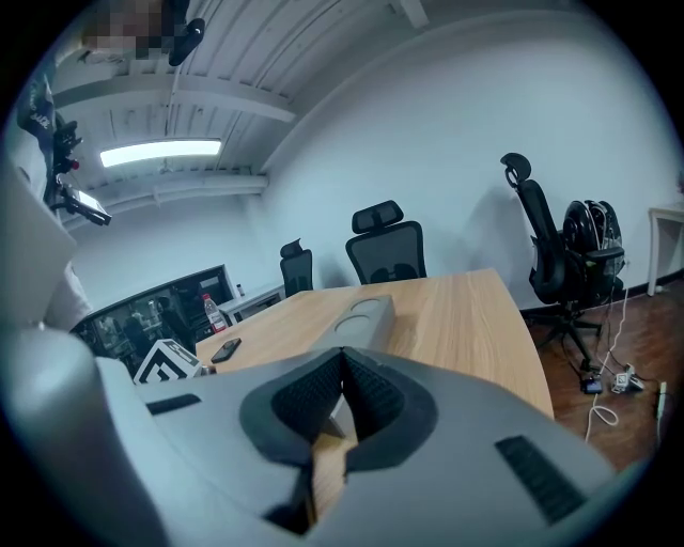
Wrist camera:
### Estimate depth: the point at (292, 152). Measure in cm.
about 182.7cm

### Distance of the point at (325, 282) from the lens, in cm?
about 214.2cm

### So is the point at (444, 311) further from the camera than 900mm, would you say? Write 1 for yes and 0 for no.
0

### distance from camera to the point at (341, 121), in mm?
about 1338mm

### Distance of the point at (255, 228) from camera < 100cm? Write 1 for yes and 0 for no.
0

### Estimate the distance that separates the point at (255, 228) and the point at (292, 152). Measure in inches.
about 54.9in

